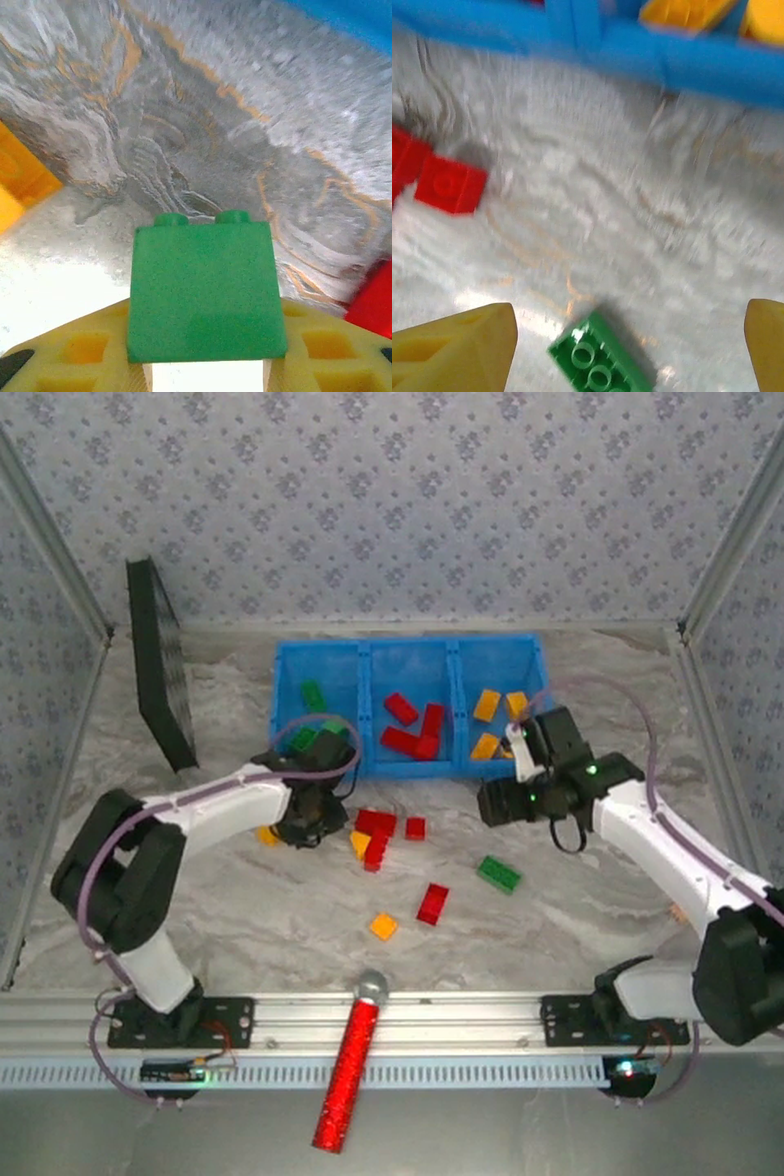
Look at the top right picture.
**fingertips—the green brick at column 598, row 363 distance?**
112 mm

